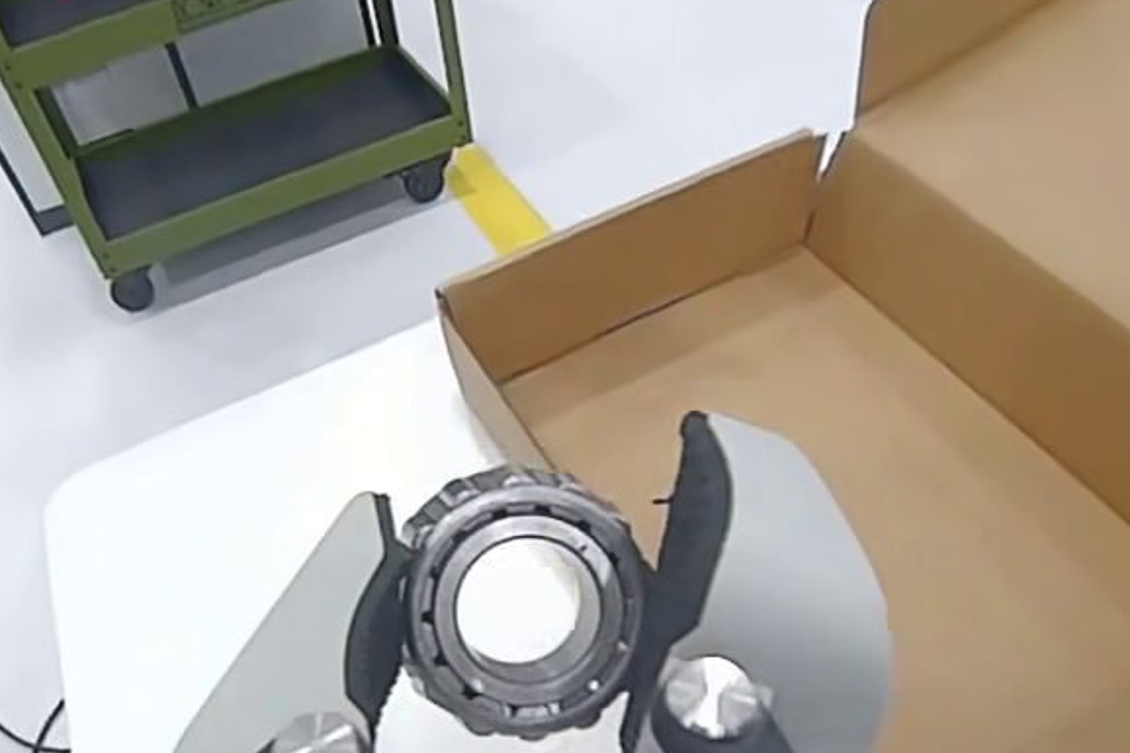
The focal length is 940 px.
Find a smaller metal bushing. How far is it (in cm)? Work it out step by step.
Location: (560, 689)
Edges: (520, 469), (528, 735)
Apparent size = sqrt((528 - 520)**2 + (735 - 469)**2) = 266 px
True size ~ 3.3 cm
Depth = focal length * true size / apparent size = 940 * 3.3 / 266 = 11.7 cm
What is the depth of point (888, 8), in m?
0.418
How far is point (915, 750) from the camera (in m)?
0.326
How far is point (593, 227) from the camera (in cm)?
43.0
